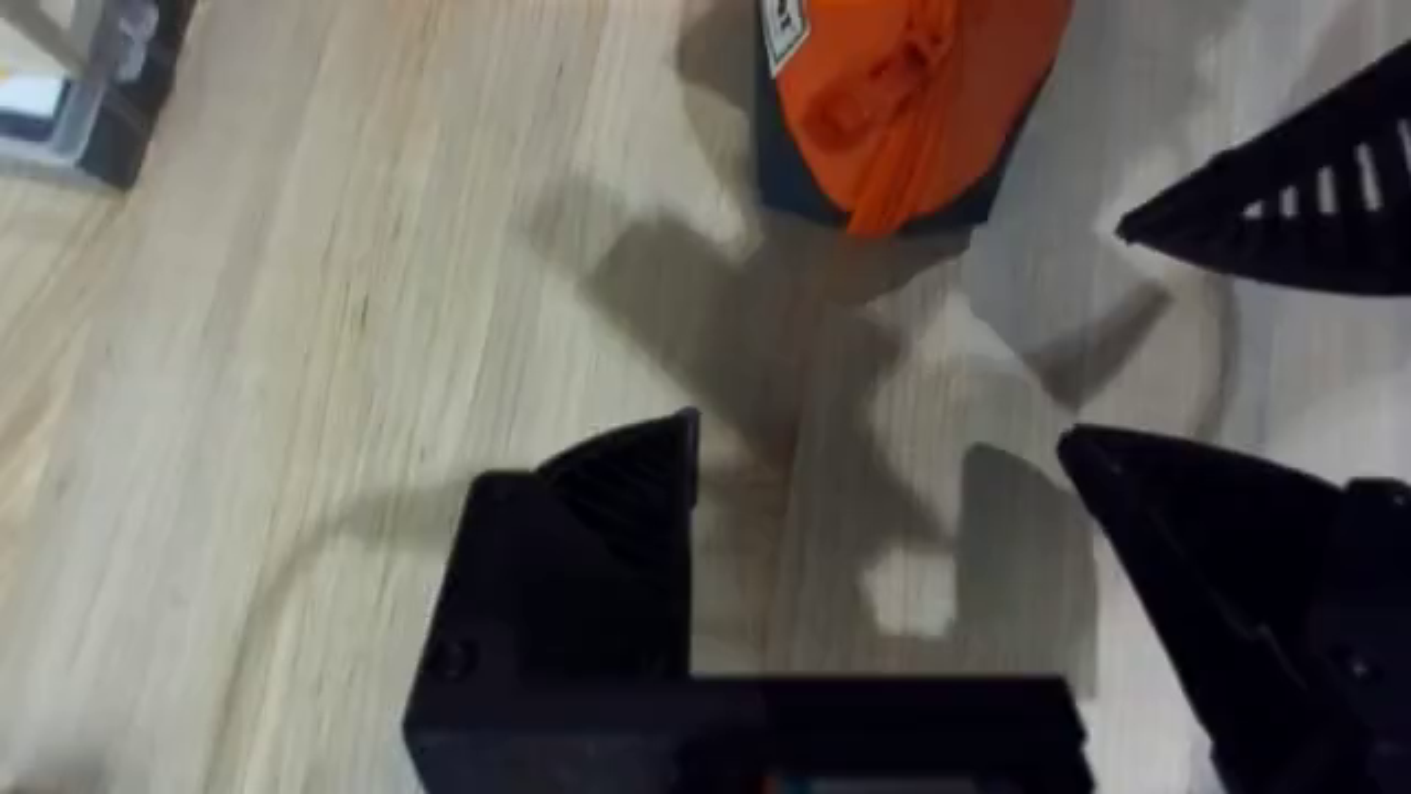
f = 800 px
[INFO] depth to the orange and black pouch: 8.2 inches.
